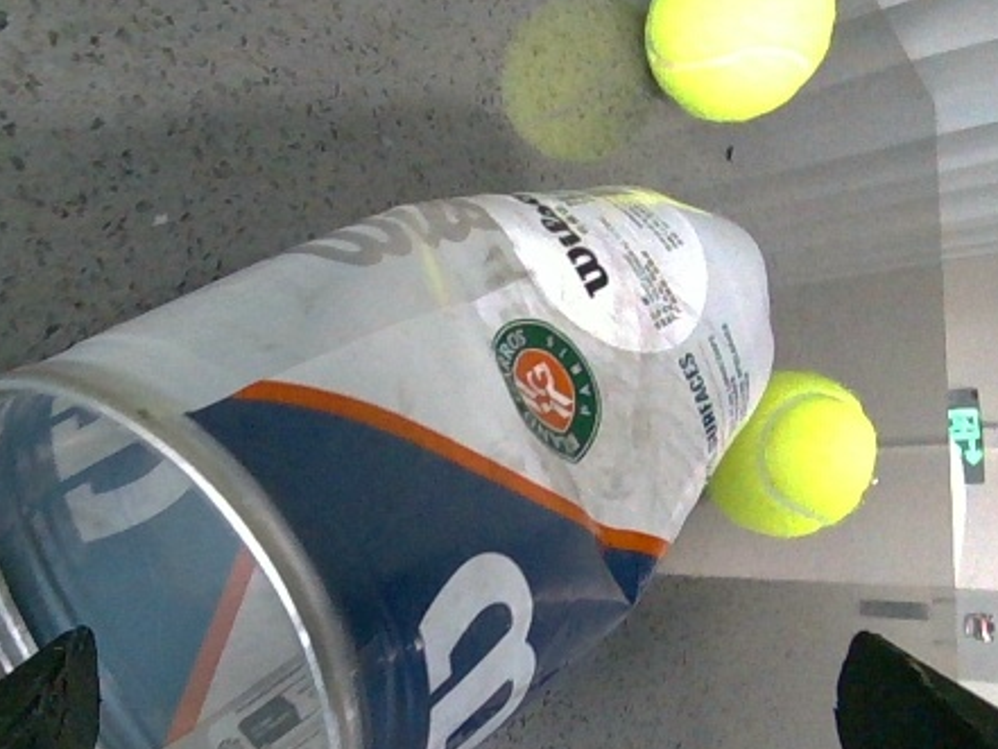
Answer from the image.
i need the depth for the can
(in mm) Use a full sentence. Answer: The distance between the lens and the can is 112 millimeters.
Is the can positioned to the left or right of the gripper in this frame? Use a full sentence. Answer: The side of the gripper that the can is on is the left.
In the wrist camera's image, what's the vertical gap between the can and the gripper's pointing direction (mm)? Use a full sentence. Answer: The TCP, moving up or down in the tool frame to center on the can, needs to go 12 millimeters up.
